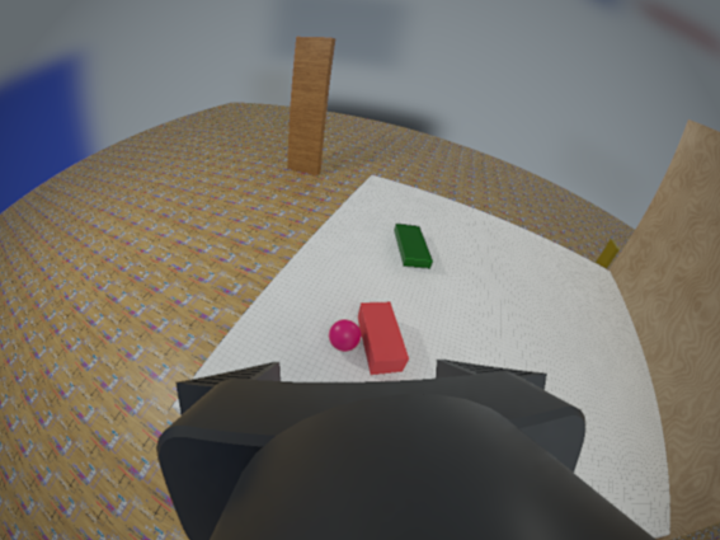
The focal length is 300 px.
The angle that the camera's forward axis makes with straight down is 50 deg.
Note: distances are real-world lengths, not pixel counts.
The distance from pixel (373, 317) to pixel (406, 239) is 23cm.
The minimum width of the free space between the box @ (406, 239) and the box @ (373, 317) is 13cm.
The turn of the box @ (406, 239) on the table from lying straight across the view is 87 deg.
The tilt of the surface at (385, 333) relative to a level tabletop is 0 deg.
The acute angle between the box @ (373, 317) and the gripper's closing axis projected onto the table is 83 deg.
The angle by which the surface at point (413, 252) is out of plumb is 89 deg.
